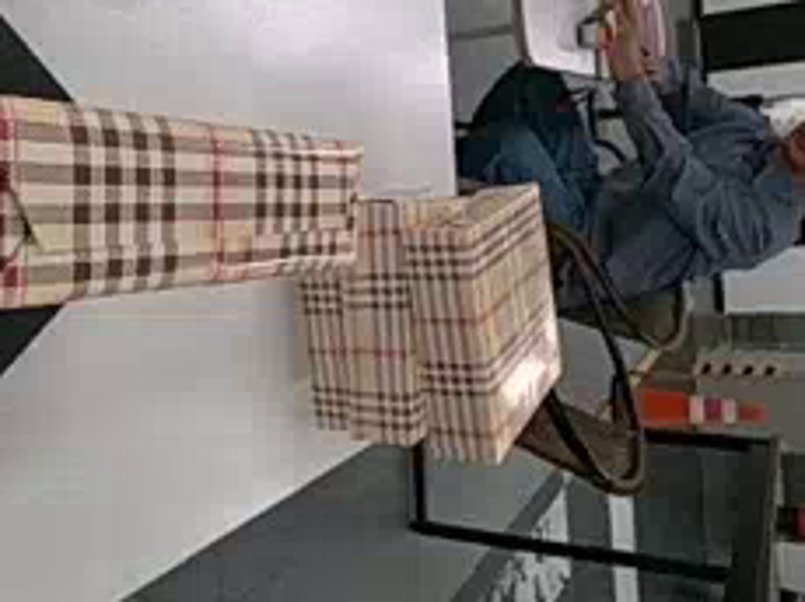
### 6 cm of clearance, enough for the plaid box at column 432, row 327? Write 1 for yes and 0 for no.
0

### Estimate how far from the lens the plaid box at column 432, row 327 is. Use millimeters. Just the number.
319

